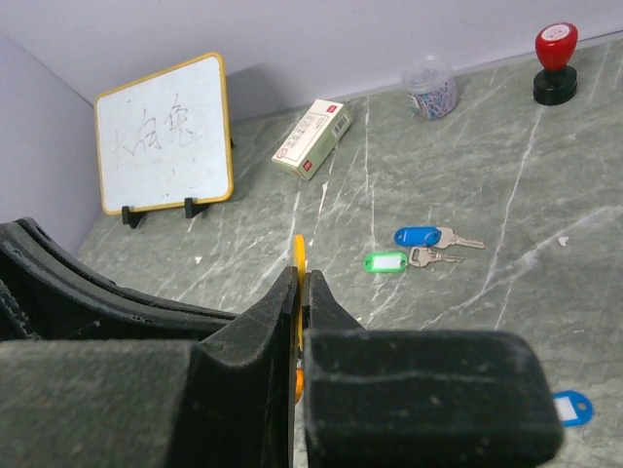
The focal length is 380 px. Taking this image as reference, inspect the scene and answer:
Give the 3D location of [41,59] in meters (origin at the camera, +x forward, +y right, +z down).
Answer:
(0.687, -0.503, -0.310)

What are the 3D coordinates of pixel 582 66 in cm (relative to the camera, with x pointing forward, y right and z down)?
(42.2, 29.4, -18.3)

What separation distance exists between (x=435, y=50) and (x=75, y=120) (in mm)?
673

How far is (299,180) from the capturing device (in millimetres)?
532

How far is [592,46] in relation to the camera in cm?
43.2

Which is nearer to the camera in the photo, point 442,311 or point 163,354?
point 163,354

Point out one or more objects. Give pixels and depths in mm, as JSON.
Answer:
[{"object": "red-topped stamp", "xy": [555, 58], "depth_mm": 374}, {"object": "yellow-framed whiteboard", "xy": [166, 132], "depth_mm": 593}]

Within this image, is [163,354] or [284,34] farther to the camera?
[284,34]

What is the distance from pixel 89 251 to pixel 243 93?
1.307ft

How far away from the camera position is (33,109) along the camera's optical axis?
677 millimetres

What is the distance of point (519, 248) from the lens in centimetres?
34.9

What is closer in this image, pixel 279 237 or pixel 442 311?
pixel 442 311

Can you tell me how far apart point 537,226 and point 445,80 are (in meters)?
0.202

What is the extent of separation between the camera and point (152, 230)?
0.632 metres

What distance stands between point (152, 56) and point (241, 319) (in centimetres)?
67.2

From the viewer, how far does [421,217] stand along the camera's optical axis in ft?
1.356

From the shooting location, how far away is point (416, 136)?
47.8 centimetres

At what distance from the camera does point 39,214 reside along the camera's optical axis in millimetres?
677
